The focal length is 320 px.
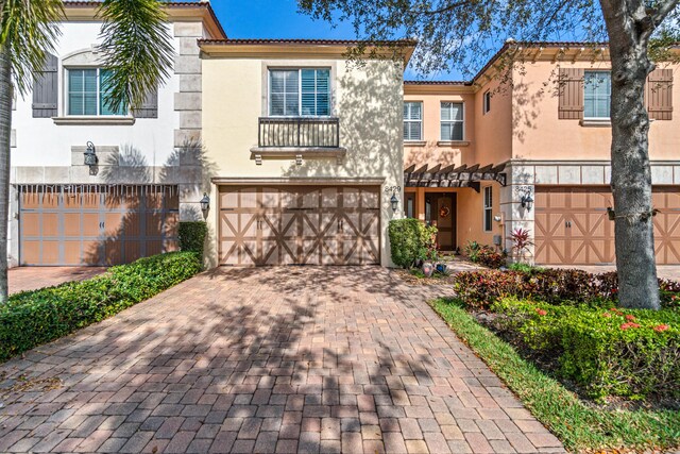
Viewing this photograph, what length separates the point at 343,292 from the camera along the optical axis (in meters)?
6.73

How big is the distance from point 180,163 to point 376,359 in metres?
8.29

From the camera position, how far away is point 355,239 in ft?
32.5

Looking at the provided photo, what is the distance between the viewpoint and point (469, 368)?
354 centimetres

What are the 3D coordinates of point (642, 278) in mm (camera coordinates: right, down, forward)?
(3820, 644, 3992)

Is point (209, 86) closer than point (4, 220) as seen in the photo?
No

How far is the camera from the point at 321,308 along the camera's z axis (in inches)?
222

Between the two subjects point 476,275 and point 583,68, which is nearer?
point 476,275

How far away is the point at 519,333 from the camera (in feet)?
14.0

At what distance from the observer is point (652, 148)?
952 cm

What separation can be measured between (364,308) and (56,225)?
9.87 meters

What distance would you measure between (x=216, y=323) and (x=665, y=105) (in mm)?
13509

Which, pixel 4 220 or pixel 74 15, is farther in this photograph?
pixel 74 15

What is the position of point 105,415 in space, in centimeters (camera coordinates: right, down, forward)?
(-201, 161, 271)

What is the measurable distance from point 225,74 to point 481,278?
8852mm

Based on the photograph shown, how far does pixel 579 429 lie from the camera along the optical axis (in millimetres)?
2490

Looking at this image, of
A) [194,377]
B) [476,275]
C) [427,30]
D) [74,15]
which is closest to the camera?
[194,377]

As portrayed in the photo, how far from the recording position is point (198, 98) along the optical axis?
9.24 meters

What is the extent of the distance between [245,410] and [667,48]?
10620 mm

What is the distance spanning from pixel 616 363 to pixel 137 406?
4.32 meters

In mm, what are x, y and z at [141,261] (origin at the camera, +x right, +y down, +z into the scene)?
(-4352, 747, 6938)

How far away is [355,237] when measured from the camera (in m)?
9.91

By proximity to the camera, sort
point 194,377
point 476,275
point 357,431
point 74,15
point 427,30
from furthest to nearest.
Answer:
point 74,15
point 427,30
point 476,275
point 194,377
point 357,431
